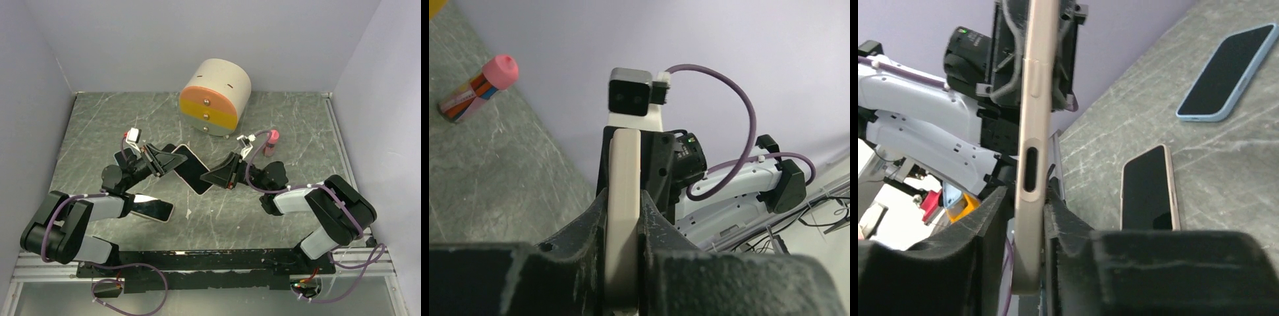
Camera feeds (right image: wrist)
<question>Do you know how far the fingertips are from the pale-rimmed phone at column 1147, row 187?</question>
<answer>26.7 cm</answer>
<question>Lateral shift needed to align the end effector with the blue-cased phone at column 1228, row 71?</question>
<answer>25.7 cm right</answer>
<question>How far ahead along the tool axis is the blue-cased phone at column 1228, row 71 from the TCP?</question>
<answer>24.6 cm</answer>
